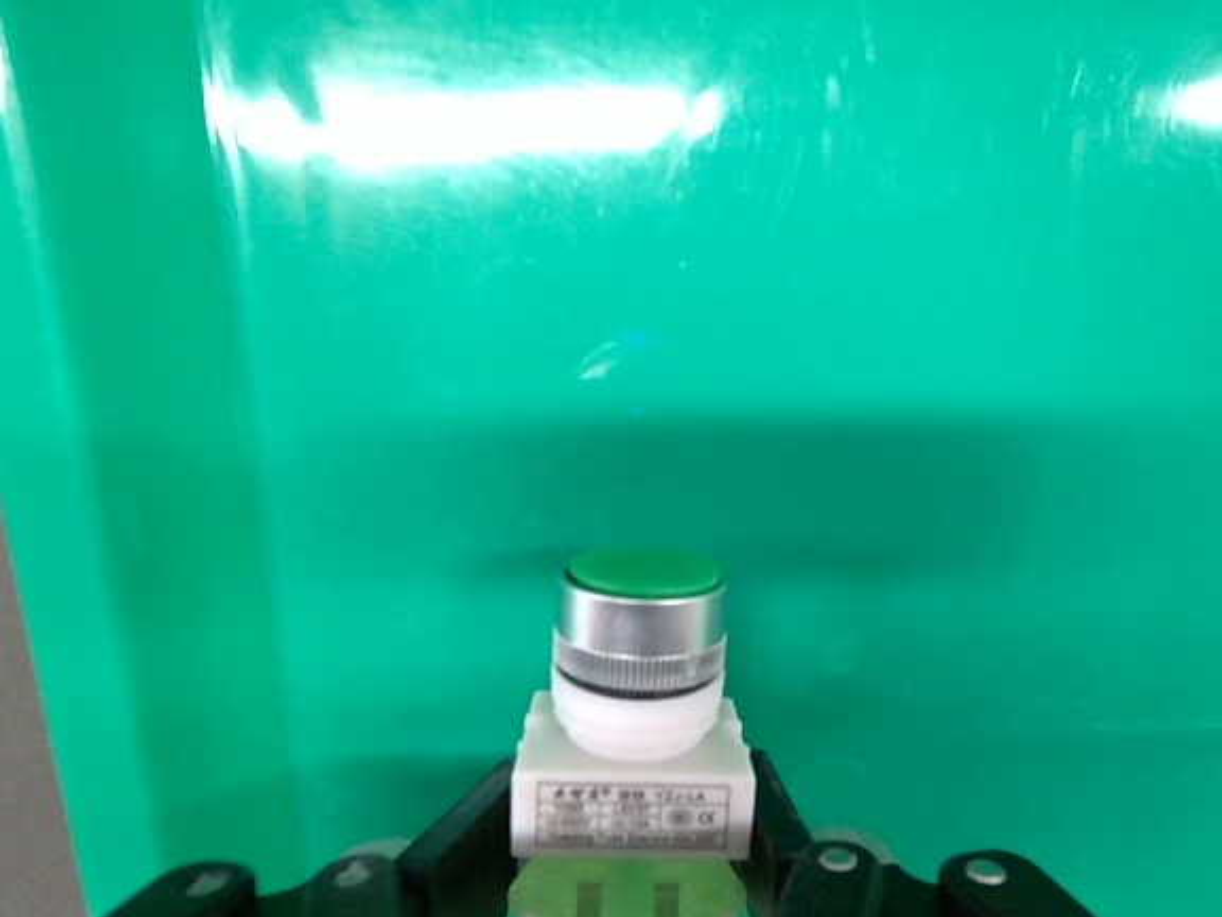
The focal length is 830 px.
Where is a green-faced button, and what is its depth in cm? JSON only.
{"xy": [629, 574], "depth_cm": 12.4}
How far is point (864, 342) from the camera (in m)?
0.147
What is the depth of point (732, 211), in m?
0.141
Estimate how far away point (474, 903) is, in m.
0.122
